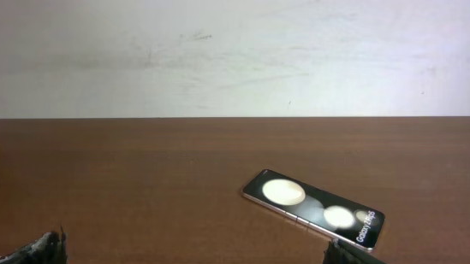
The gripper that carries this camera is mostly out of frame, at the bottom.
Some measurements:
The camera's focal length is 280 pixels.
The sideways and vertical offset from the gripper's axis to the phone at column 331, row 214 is 16 centimetres to the right and 15 centimetres down.
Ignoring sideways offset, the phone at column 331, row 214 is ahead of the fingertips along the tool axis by 21 centimetres.
